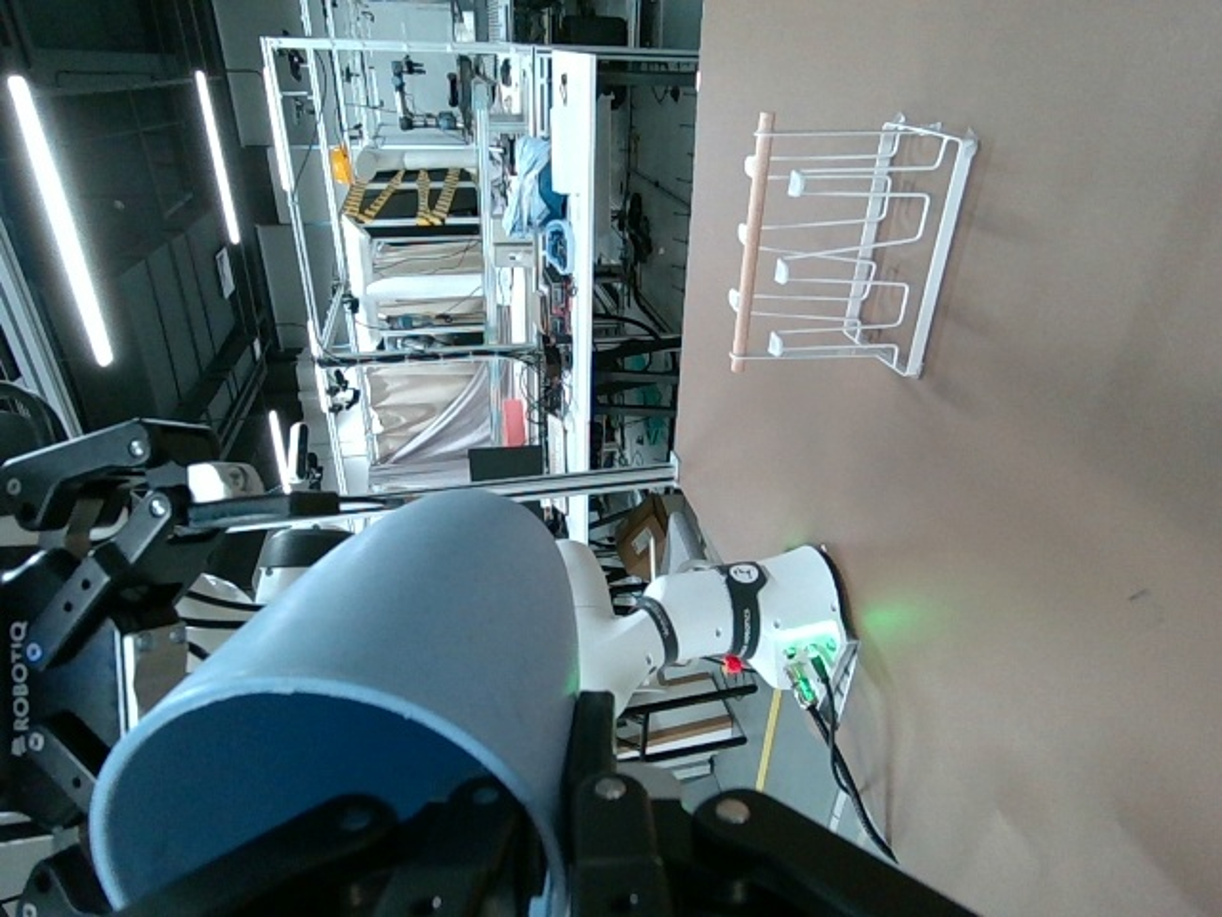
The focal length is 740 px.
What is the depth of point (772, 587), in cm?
91.8
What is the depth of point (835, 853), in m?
0.099
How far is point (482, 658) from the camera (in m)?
0.126
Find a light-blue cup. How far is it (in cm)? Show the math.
Location: (409, 669)
Opposite edges: (164, 699), (573, 697)
Size in pixels = √((573 - 164)² + (699 - 697)²) = 409 px
Actual size ≈ 6.9 cm
Depth = focal length × actual size / size in pixels = 740 × 6.9 / 409 = 12.5 cm
